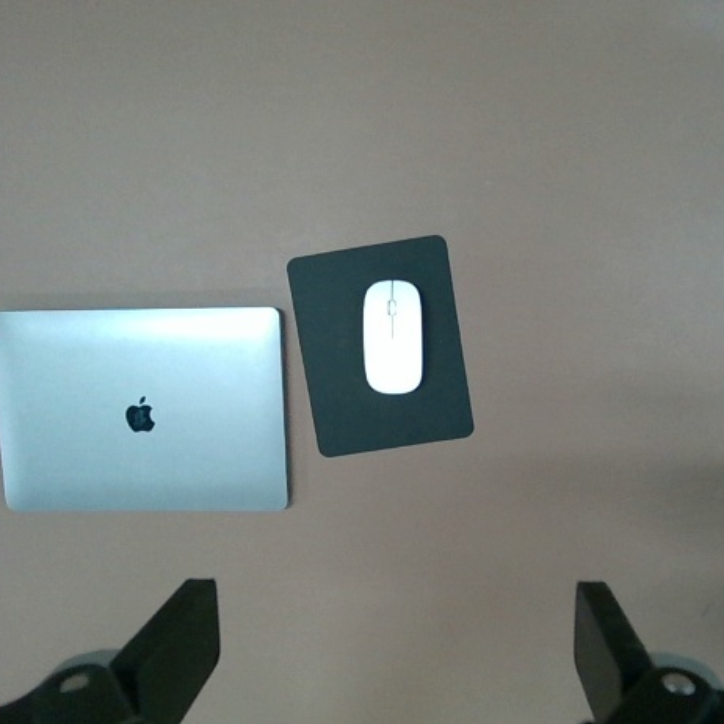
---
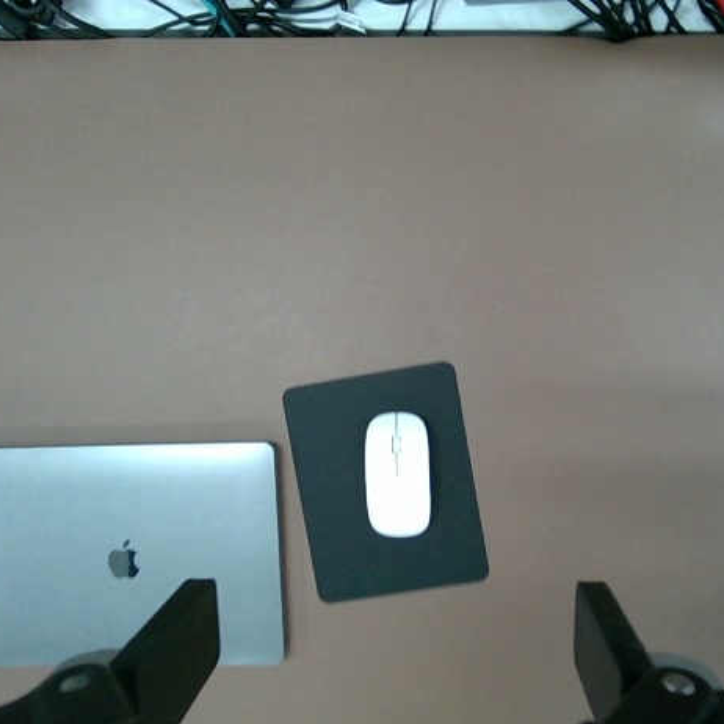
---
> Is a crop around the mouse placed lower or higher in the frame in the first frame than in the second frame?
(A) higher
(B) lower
A
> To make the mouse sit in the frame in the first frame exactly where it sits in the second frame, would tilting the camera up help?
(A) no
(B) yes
B
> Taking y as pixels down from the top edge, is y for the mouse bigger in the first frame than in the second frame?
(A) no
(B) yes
A
